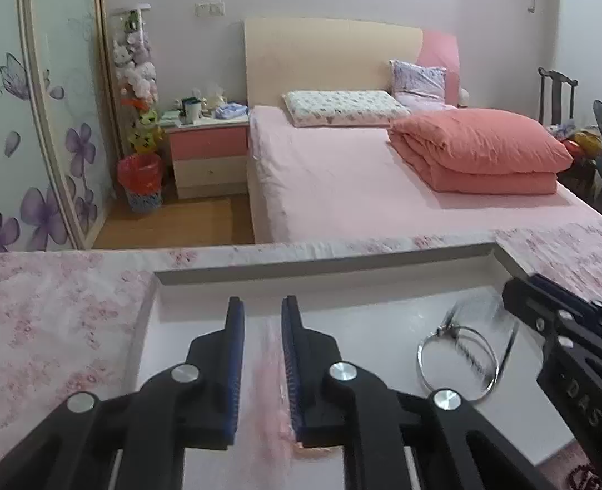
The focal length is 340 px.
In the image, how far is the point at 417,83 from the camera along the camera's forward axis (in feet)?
6.282

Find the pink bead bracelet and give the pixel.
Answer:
[272, 395]

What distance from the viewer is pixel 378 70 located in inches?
76.99

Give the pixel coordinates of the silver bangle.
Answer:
[424, 372]

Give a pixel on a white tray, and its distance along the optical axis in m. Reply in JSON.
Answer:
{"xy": [319, 270], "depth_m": 0.282}

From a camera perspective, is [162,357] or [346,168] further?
[346,168]

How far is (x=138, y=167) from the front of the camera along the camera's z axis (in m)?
1.764

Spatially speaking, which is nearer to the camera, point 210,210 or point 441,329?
point 441,329

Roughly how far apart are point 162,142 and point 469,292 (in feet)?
6.276

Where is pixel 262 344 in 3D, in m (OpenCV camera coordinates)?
(-0.028, 0.074, 0.244)

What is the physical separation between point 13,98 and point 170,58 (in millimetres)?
1125

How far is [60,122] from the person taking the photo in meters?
1.189

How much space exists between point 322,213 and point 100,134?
147.4cm

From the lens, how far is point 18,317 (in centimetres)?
23.3

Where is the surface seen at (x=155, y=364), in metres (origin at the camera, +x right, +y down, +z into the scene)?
(-0.101, 0.086, 0.216)

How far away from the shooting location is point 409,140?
4.403ft

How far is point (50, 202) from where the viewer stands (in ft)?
3.844

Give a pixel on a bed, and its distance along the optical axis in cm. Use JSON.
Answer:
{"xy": [374, 184], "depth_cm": 118.0}

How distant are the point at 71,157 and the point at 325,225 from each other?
1.261 metres

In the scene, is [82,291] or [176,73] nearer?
[82,291]

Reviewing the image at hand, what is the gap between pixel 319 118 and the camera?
5.409 feet
